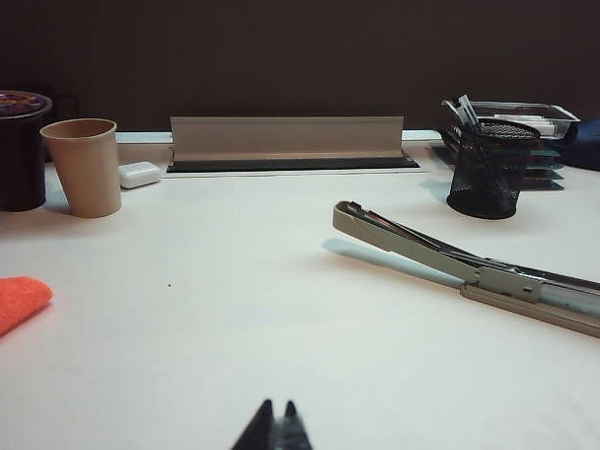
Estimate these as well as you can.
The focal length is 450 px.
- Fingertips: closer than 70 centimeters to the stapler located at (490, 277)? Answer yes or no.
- yes
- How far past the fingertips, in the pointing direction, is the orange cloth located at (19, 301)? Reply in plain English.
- Ignoring sideways offset, the orange cloth located at (19, 301) is ahead of the fingertips along the gripper's pointing direction by 20.6 centimeters.
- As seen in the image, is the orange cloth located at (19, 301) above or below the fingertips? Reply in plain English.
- In the image, the orange cloth located at (19, 301) is above the fingertips.
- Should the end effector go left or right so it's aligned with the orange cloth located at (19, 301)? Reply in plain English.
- Horizontally, the orange cloth located at (19, 301) is offset from the gripper to the left.
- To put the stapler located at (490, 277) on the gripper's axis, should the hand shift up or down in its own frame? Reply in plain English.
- In the gripper's own frame, the vertical direction toward the stapler located at (490, 277) is down.
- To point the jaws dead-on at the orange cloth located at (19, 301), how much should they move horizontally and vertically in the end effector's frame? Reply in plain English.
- The alignment correction needed for the orange cloth located at (19, 301) in the gripper's own frame is 22.0 centimeters left and 12.7 centimeters down.
